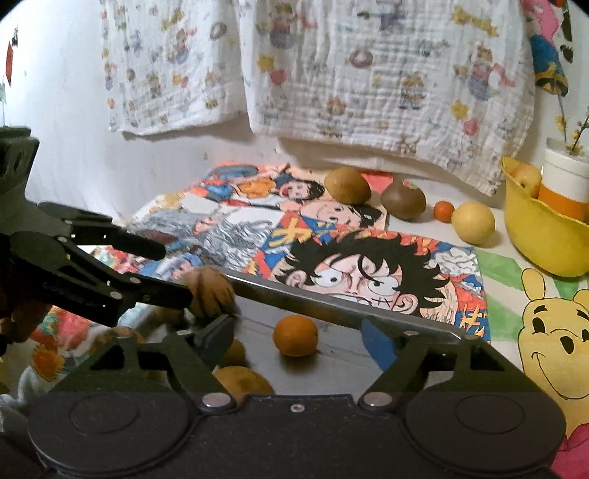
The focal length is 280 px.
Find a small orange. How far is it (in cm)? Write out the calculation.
Location: (295, 336)
Edges: (272, 336), (317, 336)
Span in pixels = 317 − 272 = 45 px
Real span ≈ 3.5 cm
Distance from the camera = focal length × real span / span in pixels = 280 × 3.5 / 45 = 21.8 cm
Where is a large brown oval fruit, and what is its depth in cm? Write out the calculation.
Location: (346, 185)
Edges: (333, 170), (361, 204)
Span in pixels = √((361 − 333)² + (204 − 170)²) = 44 px
Real span ≈ 6.7 cm
Distance from the camera = focal length × real span / span in pixels = 280 × 6.7 / 44 = 42.6 cm
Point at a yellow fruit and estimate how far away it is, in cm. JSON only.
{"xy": [473, 220], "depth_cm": 30.0}
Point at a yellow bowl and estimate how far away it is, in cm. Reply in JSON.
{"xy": [530, 228], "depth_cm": 24.7}
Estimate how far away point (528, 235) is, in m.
0.255
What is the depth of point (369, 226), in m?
0.367
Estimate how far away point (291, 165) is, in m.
0.523
